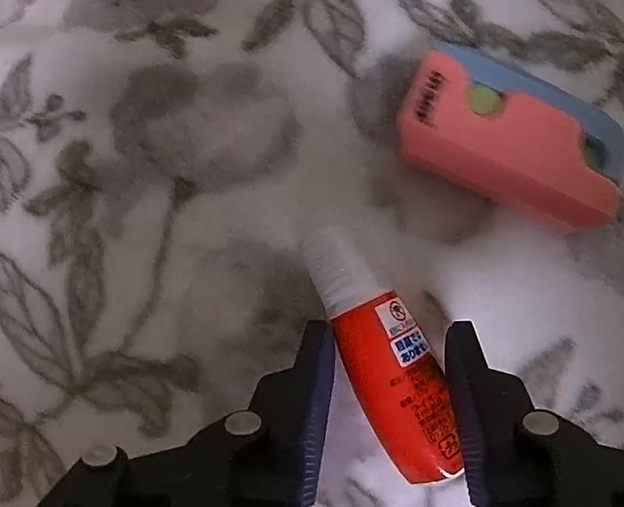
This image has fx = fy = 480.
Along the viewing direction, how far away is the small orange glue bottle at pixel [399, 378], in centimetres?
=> I'd say 11 centimetres.
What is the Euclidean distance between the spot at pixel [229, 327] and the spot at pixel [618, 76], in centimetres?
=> I'd say 16 centimetres.
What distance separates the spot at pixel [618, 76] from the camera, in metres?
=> 0.14 metres, roughly.
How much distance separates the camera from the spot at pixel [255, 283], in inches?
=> 6 inches or so.
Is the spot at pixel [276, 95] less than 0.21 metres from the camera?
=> Yes.
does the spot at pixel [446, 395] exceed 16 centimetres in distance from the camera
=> No.
